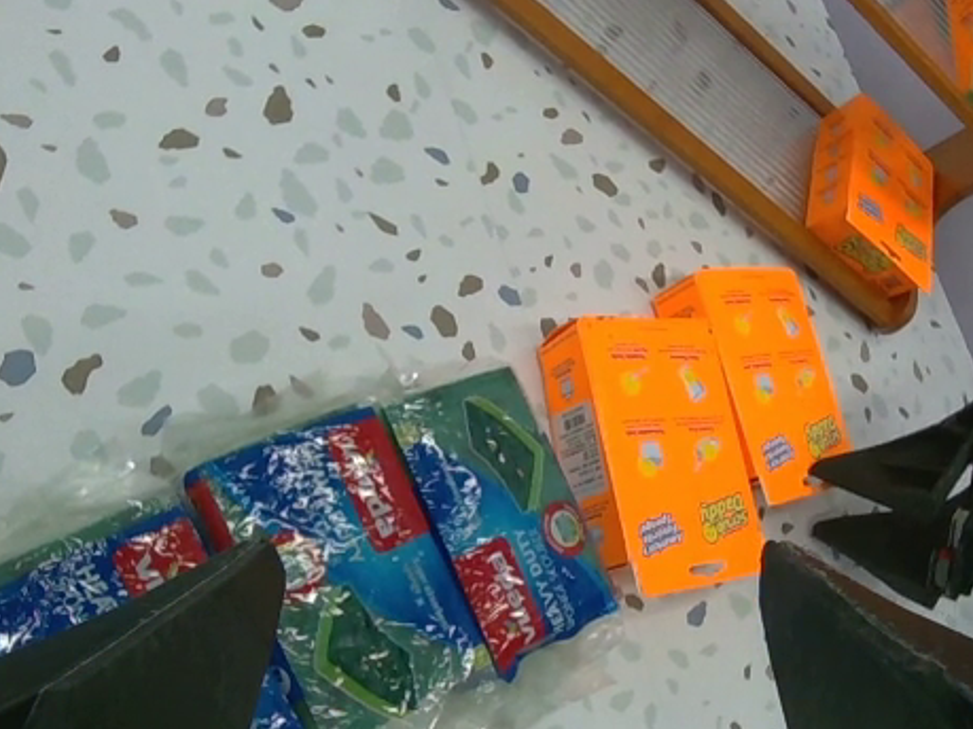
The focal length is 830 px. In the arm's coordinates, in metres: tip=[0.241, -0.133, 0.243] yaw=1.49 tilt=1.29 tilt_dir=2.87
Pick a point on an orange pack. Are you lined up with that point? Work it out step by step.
Orange pack: pixel (641, 412)
Where the gripper would land if lowered straight down: (212, 665)
Gap right in the image ≈ 0.191 m
Gap up in the image ≈ 0.140 m
Image right, in the arm's axes = (cos(yaw), sin(yaw)) = (cos(1.49), sin(1.49)) = (0.081, 0.997)
Image up, in the arm's axes = (-sin(yaw), cos(yaw)) = (-0.997, 0.081)
Move = gap right * image right + gap up * image up = 0.191 * (0.081, 0.997) + 0.140 * (-0.997, 0.081) = (-0.124, 0.202) m
Goal = tip + move = (0.241, -0.133) + (-0.124, 0.202) = (0.117, 0.069) m
Distance to move = sqrt((-0.124)^2 + 0.202^2) = 0.237 m
Lined up (within 0.02 m)? 0.237 >= 0.02, so no
